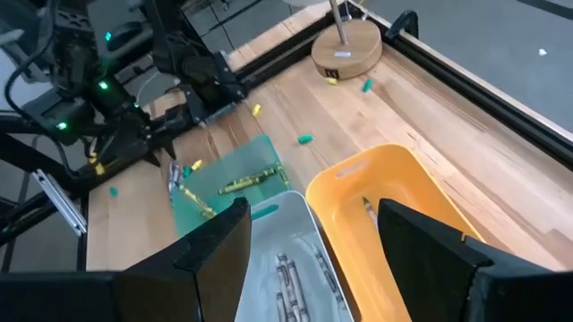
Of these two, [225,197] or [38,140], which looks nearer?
[225,197]

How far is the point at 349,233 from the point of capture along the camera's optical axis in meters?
0.404

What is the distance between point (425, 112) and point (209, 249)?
0.480 metres

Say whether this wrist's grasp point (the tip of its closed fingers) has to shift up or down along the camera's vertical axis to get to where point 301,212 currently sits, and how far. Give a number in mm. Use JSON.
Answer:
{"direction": "down", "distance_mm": 55}

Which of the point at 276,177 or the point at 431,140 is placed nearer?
the point at 431,140

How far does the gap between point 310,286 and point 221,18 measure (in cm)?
276.1

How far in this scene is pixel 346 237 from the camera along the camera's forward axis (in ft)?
1.322

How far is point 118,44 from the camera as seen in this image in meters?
0.858

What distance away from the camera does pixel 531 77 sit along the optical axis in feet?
4.452

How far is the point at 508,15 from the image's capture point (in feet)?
5.233

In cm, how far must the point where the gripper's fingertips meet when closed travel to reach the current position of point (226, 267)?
4.6

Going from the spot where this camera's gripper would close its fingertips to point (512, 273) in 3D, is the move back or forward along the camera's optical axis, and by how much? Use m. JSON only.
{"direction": "back", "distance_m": 0.053}

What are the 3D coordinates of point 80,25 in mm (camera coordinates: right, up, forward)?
(-302, 193, 409)

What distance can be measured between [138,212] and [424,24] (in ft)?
6.199

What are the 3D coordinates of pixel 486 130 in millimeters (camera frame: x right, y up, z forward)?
(284, 44, 420)

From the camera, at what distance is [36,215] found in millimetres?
647

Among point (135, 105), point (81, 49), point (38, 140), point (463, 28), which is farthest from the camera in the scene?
point (463, 28)

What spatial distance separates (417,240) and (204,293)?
56 millimetres

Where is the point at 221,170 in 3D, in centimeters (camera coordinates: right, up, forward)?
(-12.1, -1.7, 50.0)

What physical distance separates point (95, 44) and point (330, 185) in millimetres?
404

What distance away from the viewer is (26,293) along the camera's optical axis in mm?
34

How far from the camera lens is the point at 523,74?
1379 mm

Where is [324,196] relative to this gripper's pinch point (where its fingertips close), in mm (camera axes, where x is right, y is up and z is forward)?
(34, -31, 293)

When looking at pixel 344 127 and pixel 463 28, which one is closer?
pixel 344 127

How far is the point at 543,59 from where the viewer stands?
1384 mm

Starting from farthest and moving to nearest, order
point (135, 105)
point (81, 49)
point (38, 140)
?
point (38, 140)
point (135, 105)
point (81, 49)

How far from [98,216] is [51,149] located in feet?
0.593
